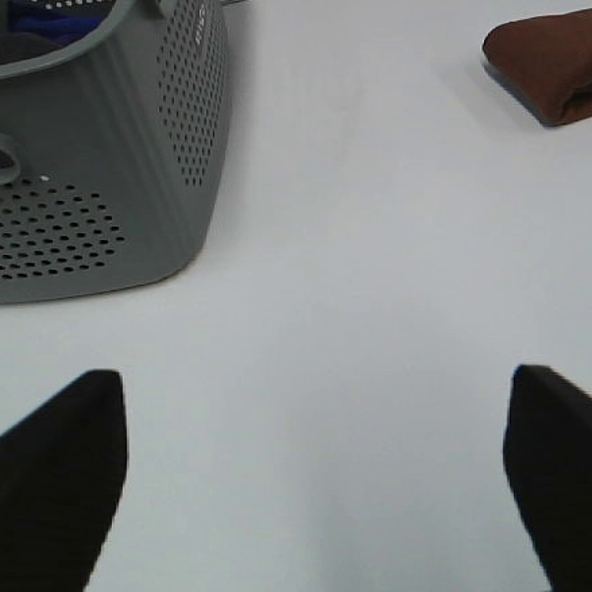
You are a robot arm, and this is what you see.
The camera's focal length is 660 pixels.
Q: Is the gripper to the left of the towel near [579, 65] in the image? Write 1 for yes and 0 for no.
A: 1
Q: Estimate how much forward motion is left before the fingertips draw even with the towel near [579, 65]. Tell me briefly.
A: 0.394m along the approach axis.
